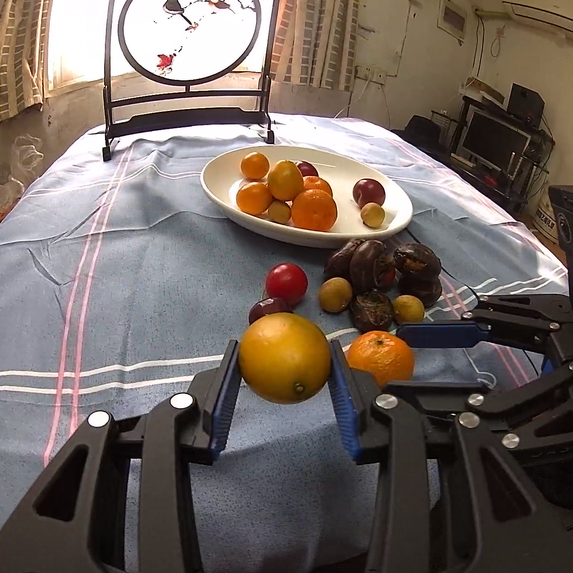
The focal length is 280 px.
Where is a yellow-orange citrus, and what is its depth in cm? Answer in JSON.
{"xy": [285, 357], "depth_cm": 9.5}
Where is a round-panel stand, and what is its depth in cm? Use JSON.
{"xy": [188, 112], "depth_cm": 49.8}
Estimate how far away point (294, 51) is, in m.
0.863
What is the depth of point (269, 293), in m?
0.203
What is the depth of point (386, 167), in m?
0.521
